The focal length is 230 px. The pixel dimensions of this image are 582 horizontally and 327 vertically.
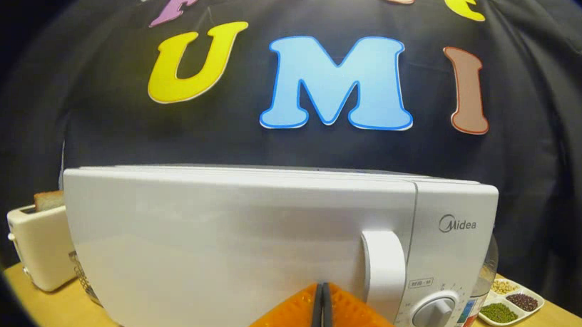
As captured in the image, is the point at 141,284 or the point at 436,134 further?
the point at 436,134

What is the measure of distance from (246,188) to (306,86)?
0.430 m

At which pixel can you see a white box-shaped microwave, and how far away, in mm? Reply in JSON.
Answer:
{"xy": [233, 246], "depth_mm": 133}

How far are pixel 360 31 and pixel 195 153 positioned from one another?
1.790ft

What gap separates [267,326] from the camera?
0.259 feet

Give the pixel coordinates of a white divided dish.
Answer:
[508, 303]

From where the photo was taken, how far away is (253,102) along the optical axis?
51.9 cm

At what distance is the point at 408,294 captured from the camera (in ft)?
0.383

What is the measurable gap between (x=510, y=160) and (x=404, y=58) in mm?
453

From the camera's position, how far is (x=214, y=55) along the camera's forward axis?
54.6 centimetres

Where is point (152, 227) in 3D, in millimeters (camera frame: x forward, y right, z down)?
(141, -101, 48)

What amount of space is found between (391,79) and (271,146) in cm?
33.1

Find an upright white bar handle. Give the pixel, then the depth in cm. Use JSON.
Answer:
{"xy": [384, 271], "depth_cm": 10.4}

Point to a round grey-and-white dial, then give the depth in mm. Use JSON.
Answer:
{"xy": [434, 313], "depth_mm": 109}

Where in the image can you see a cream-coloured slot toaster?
(37, 246)

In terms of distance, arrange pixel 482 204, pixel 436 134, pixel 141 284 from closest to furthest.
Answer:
pixel 482 204 < pixel 141 284 < pixel 436 134

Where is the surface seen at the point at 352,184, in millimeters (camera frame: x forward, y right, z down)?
(127, 35, 13)

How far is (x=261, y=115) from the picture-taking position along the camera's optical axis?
20.19 inches

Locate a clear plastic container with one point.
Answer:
(481,286)

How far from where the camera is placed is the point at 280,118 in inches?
19.92

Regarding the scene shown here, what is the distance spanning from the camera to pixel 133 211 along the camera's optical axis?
0.468 ft

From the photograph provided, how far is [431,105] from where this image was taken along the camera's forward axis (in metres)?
0.475

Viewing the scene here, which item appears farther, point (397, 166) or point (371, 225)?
point (397, 166)
